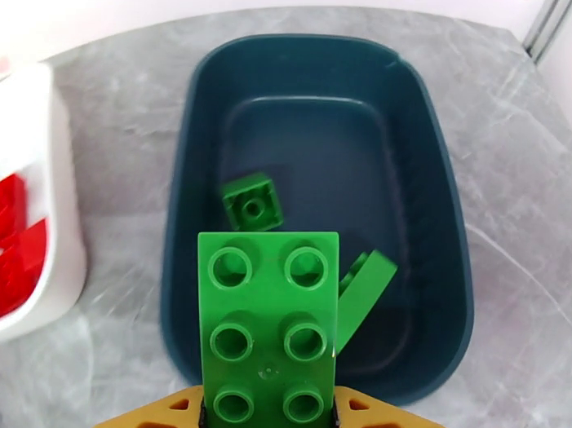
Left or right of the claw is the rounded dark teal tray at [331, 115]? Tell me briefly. Right, I think.
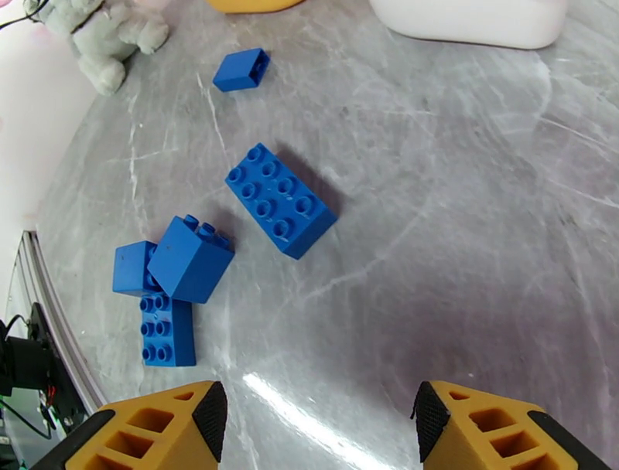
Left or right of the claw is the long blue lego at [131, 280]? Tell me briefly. Left, I think.
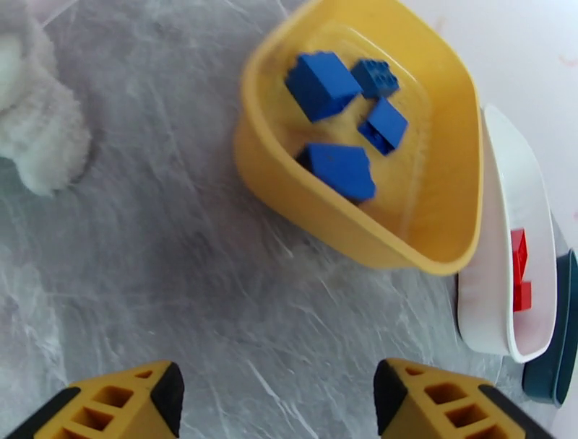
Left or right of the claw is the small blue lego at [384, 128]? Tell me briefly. Right, I think.
